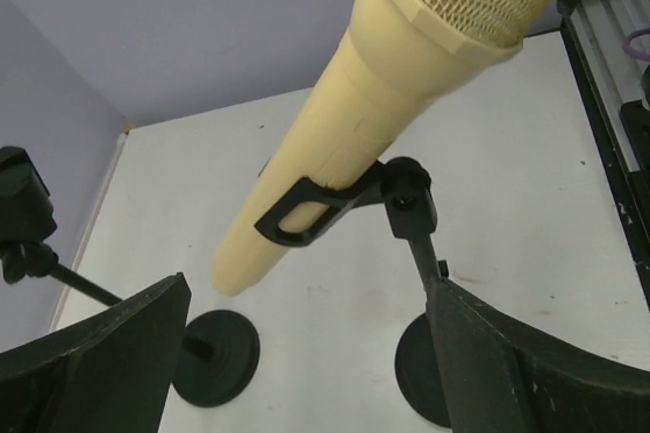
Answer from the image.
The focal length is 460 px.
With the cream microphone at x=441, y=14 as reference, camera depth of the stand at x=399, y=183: farther.
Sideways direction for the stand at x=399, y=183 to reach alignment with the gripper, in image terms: left.
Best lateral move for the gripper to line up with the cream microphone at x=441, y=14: right.
